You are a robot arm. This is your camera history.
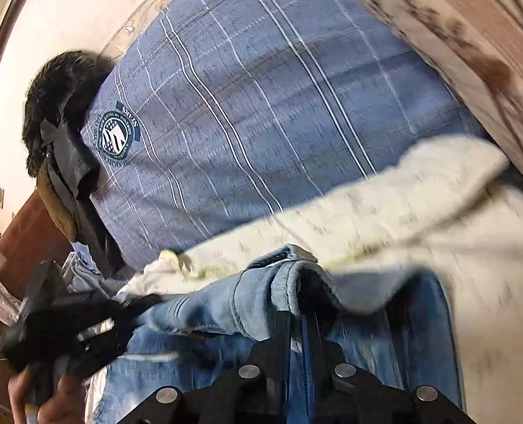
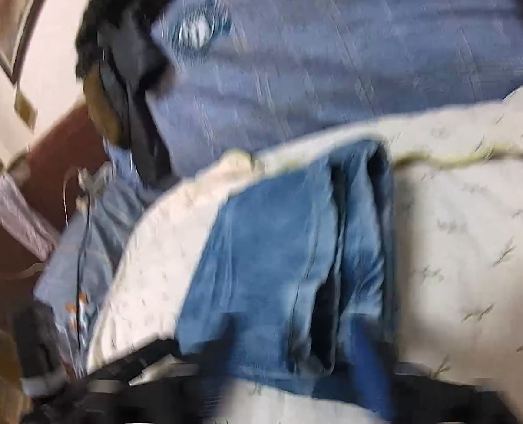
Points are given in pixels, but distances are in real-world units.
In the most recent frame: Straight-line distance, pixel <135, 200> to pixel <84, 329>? About 37.7cm
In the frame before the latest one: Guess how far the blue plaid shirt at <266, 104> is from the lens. About 36.2cm
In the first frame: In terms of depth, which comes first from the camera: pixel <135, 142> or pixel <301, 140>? Pixel <301, 140>
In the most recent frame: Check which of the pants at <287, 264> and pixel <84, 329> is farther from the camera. Pixel <84, 329>
